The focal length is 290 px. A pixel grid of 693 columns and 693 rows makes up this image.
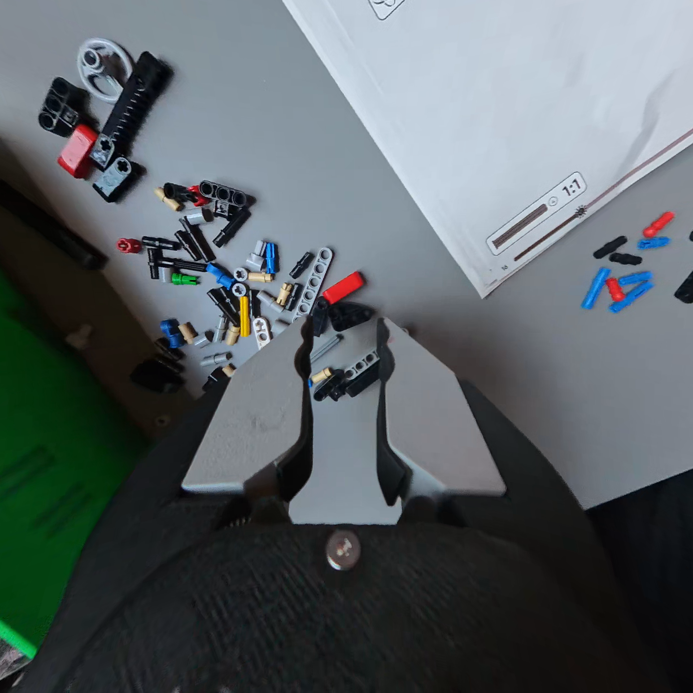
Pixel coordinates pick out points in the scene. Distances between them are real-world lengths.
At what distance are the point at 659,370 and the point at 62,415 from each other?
1.162 feet

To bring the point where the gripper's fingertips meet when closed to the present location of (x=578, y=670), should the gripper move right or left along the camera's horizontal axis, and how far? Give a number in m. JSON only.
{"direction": "right", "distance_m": 0.031}

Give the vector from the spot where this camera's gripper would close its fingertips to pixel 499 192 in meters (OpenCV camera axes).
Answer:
(0.082, -0.067, 0.002)

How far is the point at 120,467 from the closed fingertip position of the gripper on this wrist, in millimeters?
150

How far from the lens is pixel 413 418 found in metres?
0.080

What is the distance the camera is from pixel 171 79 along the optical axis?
13.5 cm

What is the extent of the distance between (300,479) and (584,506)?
0.874 feet

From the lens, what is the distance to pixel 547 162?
150mm

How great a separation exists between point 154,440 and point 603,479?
325mm

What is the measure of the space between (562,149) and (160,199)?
20.7 cm

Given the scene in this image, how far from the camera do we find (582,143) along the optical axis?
0.147 metres

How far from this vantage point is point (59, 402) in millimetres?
146

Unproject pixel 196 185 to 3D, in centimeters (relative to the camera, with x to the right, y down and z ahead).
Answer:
(-7.4, -7.9, 14.2)

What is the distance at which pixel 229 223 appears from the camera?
15.0 cm

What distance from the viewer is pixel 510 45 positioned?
135 mm

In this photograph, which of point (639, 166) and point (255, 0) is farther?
point (639, 166)

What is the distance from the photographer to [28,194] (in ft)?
0.478

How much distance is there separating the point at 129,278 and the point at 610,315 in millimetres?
285

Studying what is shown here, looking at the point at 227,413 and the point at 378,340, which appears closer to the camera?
the point at 227,413

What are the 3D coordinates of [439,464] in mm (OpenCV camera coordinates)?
(22, 28, 68)

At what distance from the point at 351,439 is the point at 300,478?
129 millimetres

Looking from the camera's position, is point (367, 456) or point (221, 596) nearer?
point (221, 596)

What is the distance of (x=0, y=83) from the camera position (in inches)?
5.19

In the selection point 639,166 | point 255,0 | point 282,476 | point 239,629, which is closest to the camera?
point 239,629

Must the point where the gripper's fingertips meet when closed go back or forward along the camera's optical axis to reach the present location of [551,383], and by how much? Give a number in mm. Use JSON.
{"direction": "forward", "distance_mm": 41}

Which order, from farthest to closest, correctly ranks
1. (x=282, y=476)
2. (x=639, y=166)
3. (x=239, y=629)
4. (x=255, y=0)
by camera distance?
(x=639, y=166) > (x=255, y=0) > (x=282, y=476) > (x=239, y=629)

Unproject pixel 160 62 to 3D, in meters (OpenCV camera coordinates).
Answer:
(-0.083, -0.126, 0.129)
